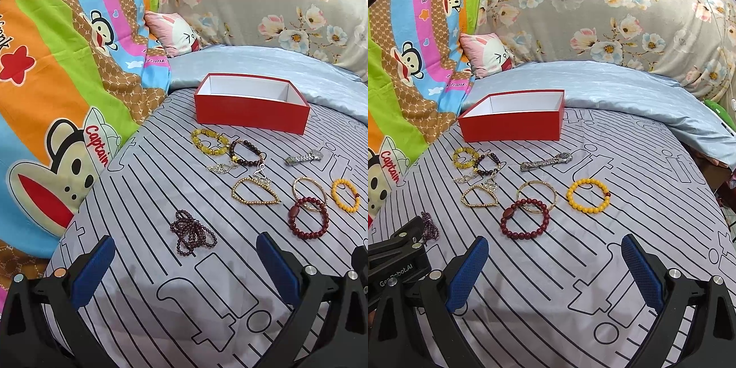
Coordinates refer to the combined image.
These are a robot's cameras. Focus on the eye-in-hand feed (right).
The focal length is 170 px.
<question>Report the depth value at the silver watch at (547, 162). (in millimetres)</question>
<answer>302 mm from the camera.</answer>
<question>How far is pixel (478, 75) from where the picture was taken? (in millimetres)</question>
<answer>The depth is 829 mm.</answer>
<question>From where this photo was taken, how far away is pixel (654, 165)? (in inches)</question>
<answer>Estimated at 11.6 in.</answer>
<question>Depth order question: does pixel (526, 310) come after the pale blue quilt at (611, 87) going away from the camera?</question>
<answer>No.</answer>
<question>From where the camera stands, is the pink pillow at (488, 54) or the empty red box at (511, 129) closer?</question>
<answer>The empty red box is closest.</answer>
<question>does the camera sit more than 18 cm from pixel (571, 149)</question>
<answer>Yes.</answer>
